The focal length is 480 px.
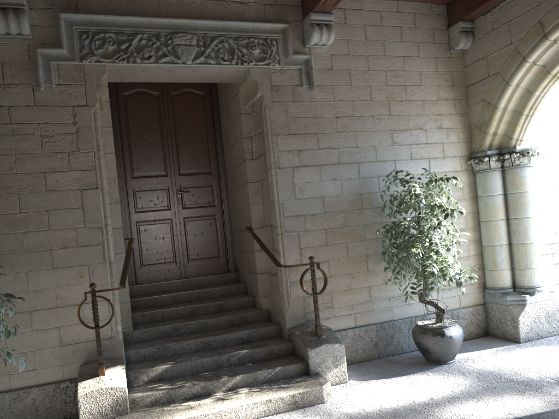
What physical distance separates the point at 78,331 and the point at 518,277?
375 cm

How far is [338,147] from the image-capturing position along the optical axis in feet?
13.6

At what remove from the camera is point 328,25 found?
3960 mm

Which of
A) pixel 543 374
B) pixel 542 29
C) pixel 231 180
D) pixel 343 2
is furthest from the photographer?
pixel 231 180

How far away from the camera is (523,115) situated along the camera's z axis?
4.22 metres

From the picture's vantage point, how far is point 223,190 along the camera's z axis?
5.00m

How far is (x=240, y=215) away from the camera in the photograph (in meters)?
4.63

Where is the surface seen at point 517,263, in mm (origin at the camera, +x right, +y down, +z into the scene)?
(2168, 289, 4400)

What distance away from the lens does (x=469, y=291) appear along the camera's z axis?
15.0 feet

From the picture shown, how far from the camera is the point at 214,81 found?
4177mm

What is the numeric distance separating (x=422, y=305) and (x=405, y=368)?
73 centimetres

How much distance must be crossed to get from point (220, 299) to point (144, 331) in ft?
2.75

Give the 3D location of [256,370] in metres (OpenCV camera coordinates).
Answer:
(-0.17, 1.01, 3.51)

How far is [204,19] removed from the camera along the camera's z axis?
3749 millimetres

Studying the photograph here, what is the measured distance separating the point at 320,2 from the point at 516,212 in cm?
251

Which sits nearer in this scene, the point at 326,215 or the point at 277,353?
the point at 277,353

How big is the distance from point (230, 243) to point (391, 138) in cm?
191

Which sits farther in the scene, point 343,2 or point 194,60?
point 343,2

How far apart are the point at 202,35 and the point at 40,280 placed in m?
2.19

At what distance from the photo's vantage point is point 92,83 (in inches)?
138

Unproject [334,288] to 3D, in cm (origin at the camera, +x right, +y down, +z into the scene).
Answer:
(47, 48, 411)

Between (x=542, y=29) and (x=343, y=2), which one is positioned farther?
(x=343, y=2)

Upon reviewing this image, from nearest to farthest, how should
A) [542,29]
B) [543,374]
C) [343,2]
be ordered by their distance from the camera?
[543,374] → [542,29] → [343,2]
